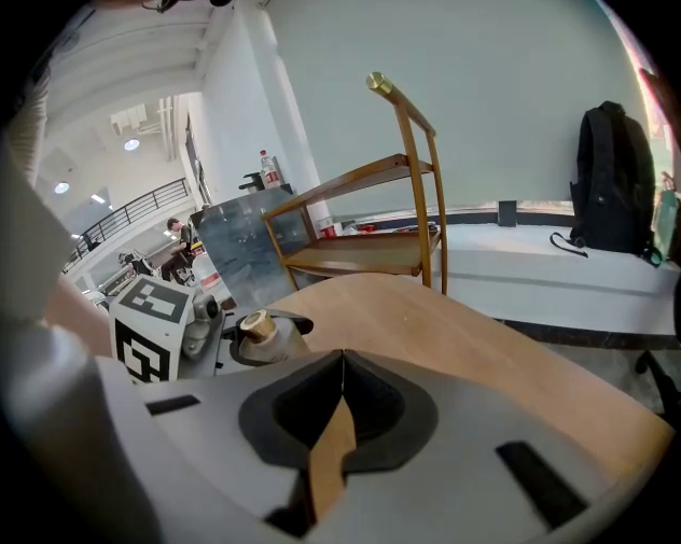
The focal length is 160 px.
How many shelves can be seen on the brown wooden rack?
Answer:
The rack has two visible shelves.
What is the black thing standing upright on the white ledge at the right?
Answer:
It is a black backpack.
Depth reading at the spot at <254, 133>, in mm?
Answer:
834 millimeters
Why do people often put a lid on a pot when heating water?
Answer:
A lid traps heat so the water boils sooner.
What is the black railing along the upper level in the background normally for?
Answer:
Keeping people from falling
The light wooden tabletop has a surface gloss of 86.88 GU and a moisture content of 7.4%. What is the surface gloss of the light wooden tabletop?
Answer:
86.88 GU
